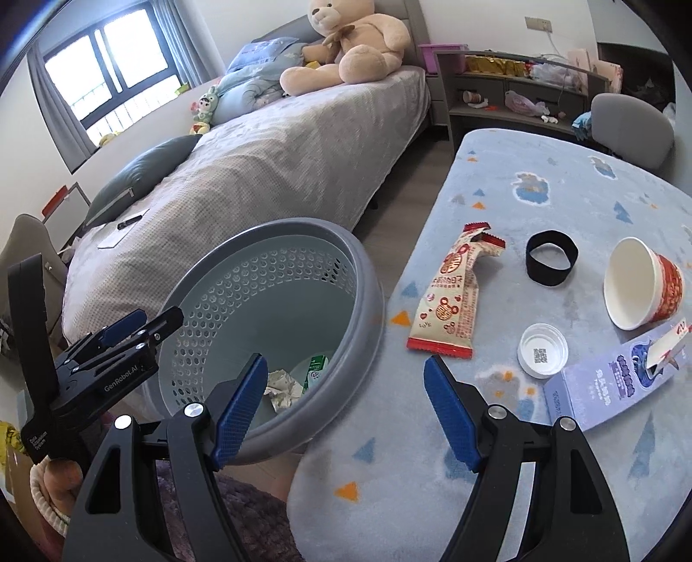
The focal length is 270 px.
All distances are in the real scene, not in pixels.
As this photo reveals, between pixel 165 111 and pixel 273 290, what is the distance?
1990 millimetres

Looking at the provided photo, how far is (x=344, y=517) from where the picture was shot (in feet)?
0.394

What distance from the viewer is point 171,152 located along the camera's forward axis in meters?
0.648

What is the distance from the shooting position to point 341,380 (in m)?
0.157

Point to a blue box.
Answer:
[619,385]

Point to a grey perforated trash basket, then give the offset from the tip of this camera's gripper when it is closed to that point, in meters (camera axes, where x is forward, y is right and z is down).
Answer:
(372, 298), offset (0.060, 0.017, -0.030)

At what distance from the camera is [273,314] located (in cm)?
38.5

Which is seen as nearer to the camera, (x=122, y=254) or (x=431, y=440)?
(x=431, y=440)

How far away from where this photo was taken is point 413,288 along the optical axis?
0.221m

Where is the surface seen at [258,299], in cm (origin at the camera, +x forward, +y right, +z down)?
(36.8, -12.6, 1.4)

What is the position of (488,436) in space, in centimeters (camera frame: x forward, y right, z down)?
(6.5, 4.4, 4.6)

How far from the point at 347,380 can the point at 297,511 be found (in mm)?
101

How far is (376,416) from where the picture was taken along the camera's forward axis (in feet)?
0.530

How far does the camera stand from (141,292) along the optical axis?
0.374 metres

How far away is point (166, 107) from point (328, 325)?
2.081m

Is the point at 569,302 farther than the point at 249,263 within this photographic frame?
No

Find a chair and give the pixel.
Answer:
(627, 126)

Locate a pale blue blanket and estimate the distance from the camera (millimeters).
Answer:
[541,182], 269 millimeters

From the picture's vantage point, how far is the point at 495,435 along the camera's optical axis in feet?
0.204

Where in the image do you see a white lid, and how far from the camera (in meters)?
(543,350), 0.151 meters

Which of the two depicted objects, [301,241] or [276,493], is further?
[276,493]

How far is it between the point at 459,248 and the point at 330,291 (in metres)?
0.184

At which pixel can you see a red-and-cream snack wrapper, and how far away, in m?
(452, 298), 0.180 m
